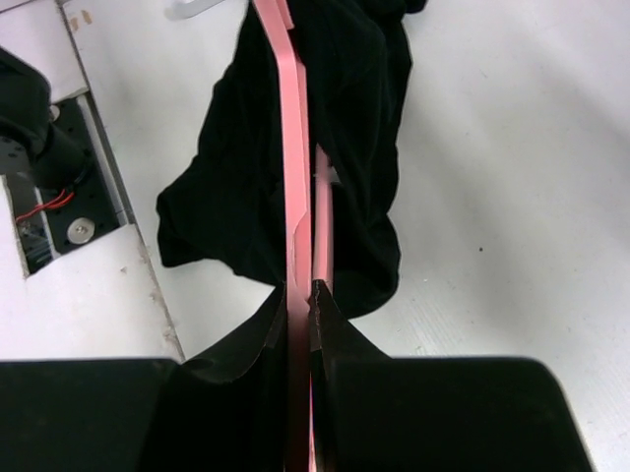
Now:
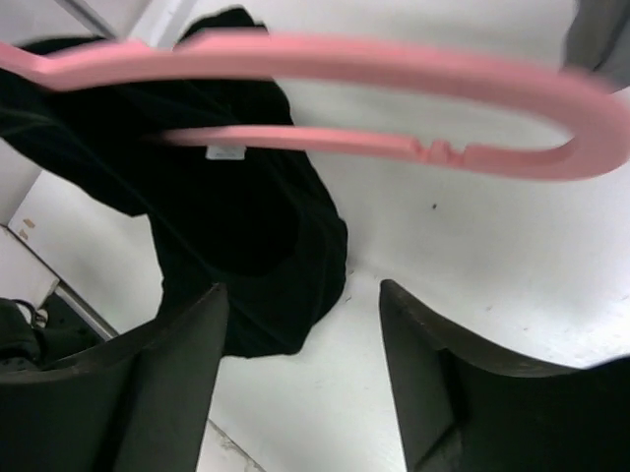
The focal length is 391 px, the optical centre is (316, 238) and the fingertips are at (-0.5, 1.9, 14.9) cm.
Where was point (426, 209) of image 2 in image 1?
[473, 248]
